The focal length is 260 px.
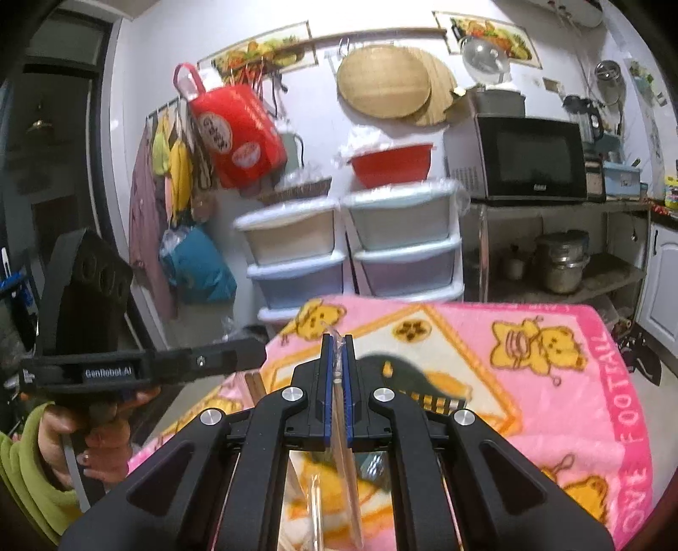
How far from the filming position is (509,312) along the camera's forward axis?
1.708 ft

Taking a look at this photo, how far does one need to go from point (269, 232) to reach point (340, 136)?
1.709 feet

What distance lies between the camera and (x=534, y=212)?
0.61 metres

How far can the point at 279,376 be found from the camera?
19.49 inches

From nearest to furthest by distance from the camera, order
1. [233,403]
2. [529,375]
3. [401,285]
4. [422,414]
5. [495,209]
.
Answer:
[422,414] < [529,375] < [233,403] < [495,209] < [401,285]

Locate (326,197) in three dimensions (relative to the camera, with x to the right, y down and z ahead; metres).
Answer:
(-0.031, -0.249, 0.767)

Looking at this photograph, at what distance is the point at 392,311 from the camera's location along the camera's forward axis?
65.8 cm

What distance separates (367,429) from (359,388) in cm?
2.0

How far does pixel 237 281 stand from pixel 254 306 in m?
0.15

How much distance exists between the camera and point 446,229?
2.394 ft

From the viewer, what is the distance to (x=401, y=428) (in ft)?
0.21

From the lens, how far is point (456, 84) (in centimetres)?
79.2

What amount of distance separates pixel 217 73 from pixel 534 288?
147.6cm

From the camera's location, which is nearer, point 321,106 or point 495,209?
point 495,209

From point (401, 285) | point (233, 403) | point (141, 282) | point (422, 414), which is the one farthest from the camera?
point (141, 282)

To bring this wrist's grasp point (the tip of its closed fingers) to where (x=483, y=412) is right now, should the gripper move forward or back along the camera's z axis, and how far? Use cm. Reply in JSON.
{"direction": "forward", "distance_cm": 17.5}

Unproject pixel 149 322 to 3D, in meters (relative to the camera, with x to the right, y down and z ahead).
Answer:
(-1.107, 0.259, 1.240)

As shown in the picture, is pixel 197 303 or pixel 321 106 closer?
pixel 321 106

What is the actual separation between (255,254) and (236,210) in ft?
1.14

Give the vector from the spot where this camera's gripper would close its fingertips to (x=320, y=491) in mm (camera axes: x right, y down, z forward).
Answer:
(-21, 232, 119)

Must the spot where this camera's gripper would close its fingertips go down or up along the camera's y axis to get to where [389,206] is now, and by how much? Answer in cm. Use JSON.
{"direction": "up", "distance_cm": 23.2}

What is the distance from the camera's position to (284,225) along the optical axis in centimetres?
77.3

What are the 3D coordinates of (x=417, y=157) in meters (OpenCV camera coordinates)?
(0.241, -0.362, 0.685)

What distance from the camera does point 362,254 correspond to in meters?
0.78

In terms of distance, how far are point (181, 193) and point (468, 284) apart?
125.8cm

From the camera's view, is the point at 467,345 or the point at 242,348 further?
the point at 467,345

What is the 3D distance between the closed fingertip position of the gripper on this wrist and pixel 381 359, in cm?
14.2
